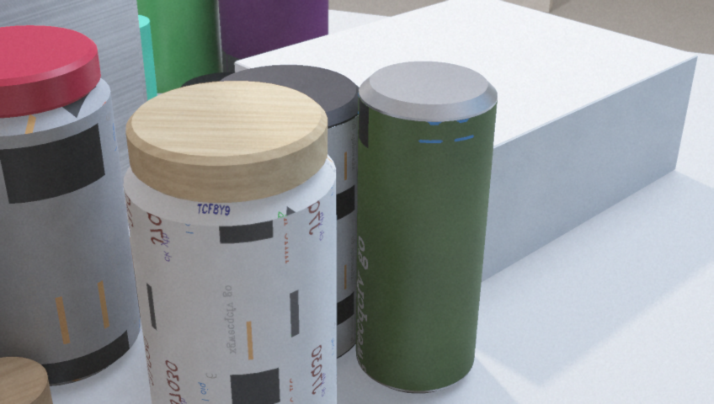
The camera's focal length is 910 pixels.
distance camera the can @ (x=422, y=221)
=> about 13.6 inches
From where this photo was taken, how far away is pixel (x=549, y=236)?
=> about 19.6 inches
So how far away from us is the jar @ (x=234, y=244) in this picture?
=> about 10.4 inches
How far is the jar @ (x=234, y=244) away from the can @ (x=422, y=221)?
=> about 4.0 inches
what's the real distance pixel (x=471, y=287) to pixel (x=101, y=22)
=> about 9.1 inches
